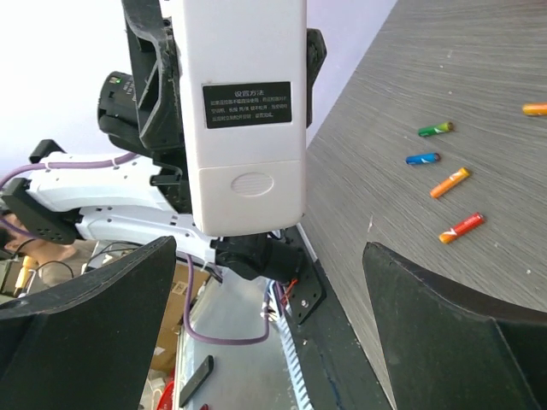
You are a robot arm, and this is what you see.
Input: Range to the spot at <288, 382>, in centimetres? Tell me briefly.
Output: The z-distance from the camera to the spot at <288, 382> is 45.6 centimetres.
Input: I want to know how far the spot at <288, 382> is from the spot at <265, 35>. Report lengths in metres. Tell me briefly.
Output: Between the spot at <288, 382> and the spot at <265, 35>, the distance is 0.451 metres.
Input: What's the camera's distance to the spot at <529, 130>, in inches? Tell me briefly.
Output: The spot at <529, 130> lies at roughly 11.7 inches from the camera.
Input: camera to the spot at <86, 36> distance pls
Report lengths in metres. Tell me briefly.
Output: Relative to the camera, the spot at <86, 36> sits at a depth of 0.605 metres.
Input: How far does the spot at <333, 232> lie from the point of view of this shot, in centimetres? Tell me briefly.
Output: Along the camera's viewing axis, the spot at <333, 232> is 50.4 centimetres out.
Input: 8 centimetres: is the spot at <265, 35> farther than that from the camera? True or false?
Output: true
